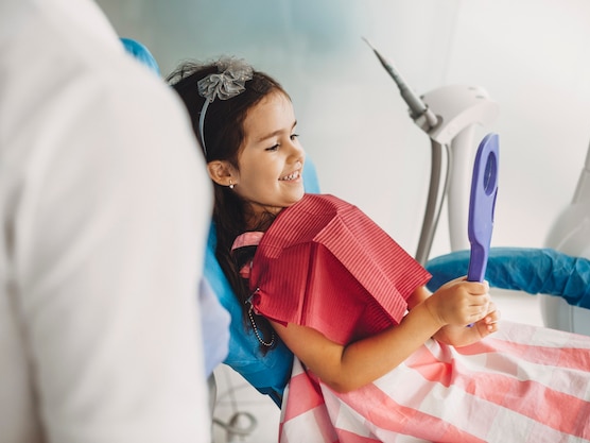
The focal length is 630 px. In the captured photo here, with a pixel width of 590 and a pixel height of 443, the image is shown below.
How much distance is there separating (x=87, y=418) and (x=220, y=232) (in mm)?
637

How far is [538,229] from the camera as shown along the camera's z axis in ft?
7.27

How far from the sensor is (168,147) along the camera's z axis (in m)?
0.37

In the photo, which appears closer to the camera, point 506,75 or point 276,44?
point 276,44

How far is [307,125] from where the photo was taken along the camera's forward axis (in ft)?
5.87

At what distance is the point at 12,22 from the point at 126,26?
1.23m

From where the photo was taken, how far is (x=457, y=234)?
1.54 meters

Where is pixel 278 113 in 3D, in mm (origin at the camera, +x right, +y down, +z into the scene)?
(-25, -165, 959)

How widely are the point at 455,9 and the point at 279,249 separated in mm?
1239

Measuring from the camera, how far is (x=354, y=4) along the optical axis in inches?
68.4

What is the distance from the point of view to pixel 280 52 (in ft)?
5.49

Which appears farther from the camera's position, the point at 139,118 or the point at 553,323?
the point at 553,323

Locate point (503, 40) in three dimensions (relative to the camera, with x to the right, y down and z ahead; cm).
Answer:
(65, -56, 196)

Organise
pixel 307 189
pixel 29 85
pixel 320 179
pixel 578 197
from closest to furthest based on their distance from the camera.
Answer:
pixel 29 85 → pixel 307 189 → pixel 578 197 → pixel 320 179

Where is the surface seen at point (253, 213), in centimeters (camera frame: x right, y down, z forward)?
(-7, -1, 103)

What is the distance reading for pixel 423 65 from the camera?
6.17ft

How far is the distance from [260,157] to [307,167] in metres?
0.29

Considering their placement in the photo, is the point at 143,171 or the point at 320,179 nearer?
the point at 143,171

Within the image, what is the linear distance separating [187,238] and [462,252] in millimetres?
984

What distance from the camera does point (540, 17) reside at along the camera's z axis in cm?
197

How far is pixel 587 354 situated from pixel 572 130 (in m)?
1.31

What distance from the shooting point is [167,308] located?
0.37 m

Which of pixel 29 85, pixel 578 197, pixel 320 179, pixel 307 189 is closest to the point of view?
pixel 29 85
